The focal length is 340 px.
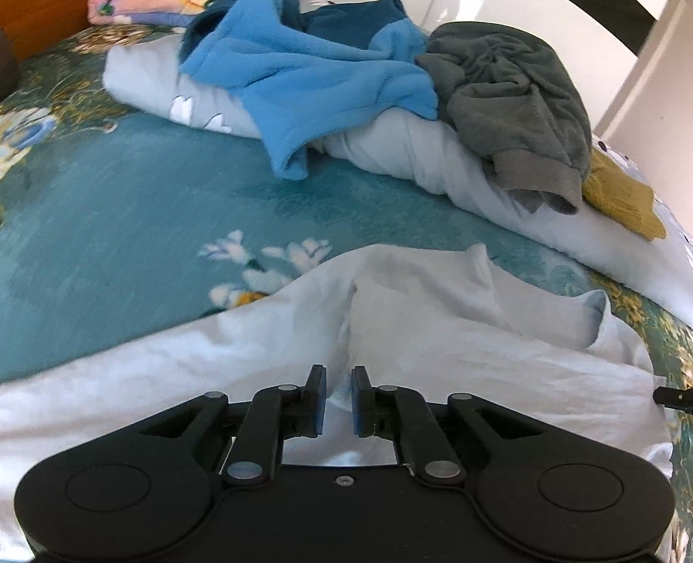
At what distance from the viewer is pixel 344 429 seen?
152 millimetres

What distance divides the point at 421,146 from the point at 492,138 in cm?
6.6

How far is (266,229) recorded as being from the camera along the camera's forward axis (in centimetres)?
23.9

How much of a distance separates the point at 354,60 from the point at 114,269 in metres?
0.271

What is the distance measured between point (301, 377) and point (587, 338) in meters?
0.257

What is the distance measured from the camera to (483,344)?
8.22 inches

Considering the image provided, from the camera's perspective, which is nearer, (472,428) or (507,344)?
(472,428)

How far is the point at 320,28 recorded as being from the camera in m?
0.377

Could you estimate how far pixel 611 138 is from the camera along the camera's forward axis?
225.9 cm

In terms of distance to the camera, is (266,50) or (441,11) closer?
(266,50)

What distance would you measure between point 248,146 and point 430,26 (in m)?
1.384

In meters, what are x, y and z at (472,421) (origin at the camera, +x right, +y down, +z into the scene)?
(0.032, 0.036, 0.077)

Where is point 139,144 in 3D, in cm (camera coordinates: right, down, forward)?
(-19.7, -13.2, 26.0)

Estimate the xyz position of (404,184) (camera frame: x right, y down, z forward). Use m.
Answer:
(0.057, -0.095, 0.320)

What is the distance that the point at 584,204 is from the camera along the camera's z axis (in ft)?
1.145

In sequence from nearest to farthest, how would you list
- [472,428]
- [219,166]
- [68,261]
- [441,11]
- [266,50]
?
[472,428] → [68,261] → [266,50] → [219,166] → [441,11]

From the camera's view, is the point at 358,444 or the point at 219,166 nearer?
the point at 358,444

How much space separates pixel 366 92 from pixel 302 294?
0.172 metres

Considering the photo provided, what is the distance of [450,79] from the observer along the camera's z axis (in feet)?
1.003

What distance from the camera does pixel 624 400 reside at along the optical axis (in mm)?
211

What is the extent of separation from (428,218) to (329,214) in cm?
9.5

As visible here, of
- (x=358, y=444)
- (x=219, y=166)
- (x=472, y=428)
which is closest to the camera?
(x=472, y=428)

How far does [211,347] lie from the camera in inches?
6.70
